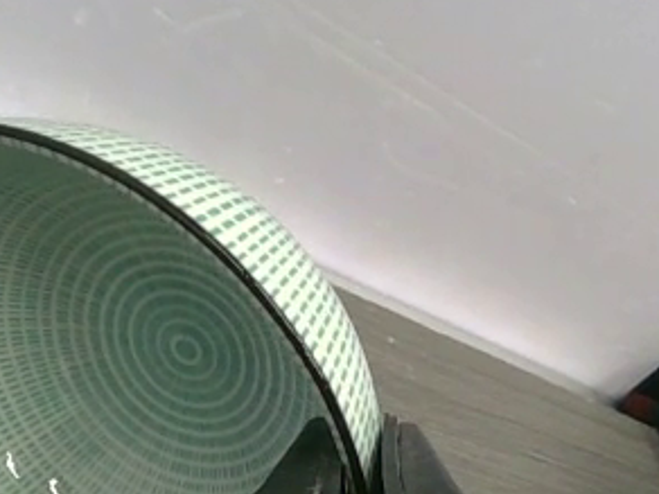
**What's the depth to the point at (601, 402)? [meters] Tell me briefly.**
From the lens, the point at (601, 402) is about 0.554 meters away.

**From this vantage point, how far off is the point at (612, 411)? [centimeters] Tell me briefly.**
Seen from the camera, the point at (612, 411) lies at a depth of 50.8 centimeters.

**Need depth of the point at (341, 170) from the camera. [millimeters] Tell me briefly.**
The distance between the lens and the point at (341, 170) is 411 millimeters.

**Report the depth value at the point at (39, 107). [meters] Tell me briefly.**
The estimated depth of the point at (39, 107) from the camera is 0.373 meters.

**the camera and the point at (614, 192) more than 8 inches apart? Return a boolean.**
True

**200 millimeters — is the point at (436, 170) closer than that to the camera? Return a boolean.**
False

